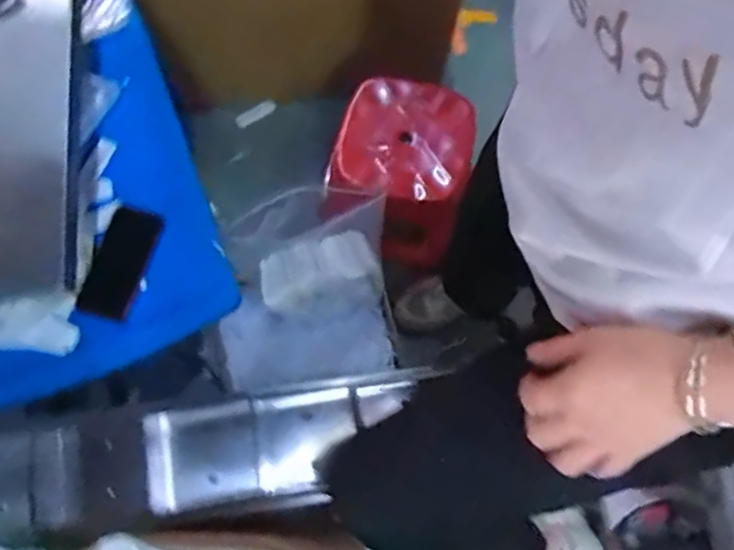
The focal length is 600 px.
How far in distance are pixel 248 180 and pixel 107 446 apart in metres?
0.665

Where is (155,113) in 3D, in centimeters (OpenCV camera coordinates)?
(-32.8, -25.0, 91.5)

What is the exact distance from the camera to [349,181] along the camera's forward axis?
102.3cm

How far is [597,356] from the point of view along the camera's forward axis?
14.76 inches

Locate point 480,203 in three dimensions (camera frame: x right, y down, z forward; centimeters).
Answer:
(19.9, -12.6, 105.1)

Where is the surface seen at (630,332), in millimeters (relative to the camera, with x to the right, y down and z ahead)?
(160, 35, 366)

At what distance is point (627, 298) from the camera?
36.7 centimetres

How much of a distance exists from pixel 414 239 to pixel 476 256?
0.113m

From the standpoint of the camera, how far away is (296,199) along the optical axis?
0.976 metres

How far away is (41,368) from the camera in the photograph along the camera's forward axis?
0.801 metres

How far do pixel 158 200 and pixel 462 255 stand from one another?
51.3cm

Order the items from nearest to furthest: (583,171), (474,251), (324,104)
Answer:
1. (583,171)
2. (474,251)
3. (324,104)

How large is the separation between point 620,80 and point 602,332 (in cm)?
19.0

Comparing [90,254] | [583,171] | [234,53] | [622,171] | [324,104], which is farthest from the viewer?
[324,104]

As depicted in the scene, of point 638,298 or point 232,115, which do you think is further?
point 232,115

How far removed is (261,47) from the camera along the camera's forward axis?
1.323 meters

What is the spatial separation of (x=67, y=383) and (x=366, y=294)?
534 millimetres

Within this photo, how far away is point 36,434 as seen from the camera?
33.05 inches

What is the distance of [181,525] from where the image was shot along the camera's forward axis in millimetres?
854

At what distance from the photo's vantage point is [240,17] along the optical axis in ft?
4.175

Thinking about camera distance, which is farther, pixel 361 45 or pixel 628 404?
pixel 361 45

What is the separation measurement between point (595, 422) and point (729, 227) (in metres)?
0.177
